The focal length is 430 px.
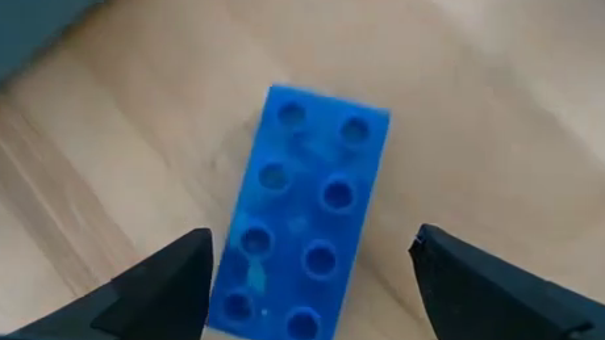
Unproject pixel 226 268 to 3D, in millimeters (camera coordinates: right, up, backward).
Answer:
(-19, -24, -103)

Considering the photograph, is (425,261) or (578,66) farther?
(578,66)

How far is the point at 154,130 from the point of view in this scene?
0.129 m

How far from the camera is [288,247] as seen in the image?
4.05 inches

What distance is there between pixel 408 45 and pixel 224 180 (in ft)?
0.225

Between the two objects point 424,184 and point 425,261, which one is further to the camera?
point 424,184

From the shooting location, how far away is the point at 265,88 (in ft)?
0.427

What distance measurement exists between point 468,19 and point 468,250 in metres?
0.076

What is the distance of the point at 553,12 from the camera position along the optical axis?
0.131 metres

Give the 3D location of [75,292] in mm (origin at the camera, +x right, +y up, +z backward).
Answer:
(-68, -37, -123)

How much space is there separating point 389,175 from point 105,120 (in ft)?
0.291

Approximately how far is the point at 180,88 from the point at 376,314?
8.8 centimetres

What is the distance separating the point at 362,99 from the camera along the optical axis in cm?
12.8

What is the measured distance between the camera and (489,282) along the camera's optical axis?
3.00 inches

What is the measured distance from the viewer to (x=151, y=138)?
129 millimetres

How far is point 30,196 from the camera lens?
0.417ft

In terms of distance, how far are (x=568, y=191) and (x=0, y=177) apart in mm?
169

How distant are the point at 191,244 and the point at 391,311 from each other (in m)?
0.060

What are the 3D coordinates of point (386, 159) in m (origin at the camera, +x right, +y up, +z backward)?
(0.024, 0.003, -0.126)

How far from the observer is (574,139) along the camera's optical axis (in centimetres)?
12.4
